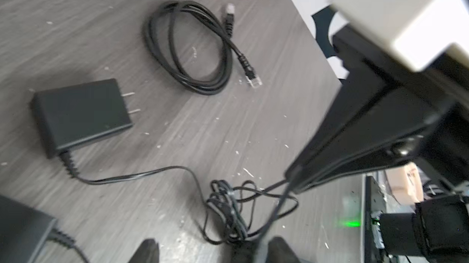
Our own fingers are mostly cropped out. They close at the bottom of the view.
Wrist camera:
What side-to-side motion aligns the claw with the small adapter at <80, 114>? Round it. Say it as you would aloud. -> left by eight centimetres
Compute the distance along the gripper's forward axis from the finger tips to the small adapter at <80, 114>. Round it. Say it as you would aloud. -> eight centimetres
